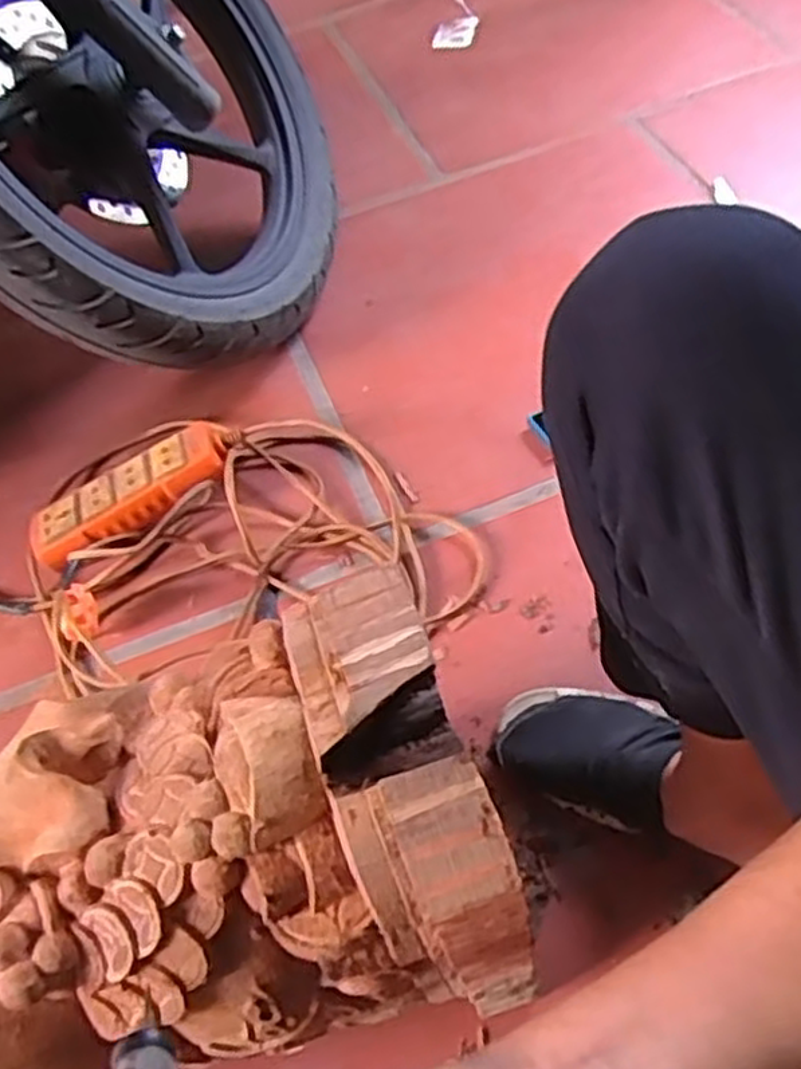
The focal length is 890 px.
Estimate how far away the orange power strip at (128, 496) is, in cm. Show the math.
Edges: (32, 552), (225, 443)
Real span ≈ 20.3 cm
Apparent span = sqrt((225 - 32)^2 + (552 - 443)^2) = 222 px
Depth = focal length * real span / apparent span = 890 * 20.3 / 222 = 81.4 cm
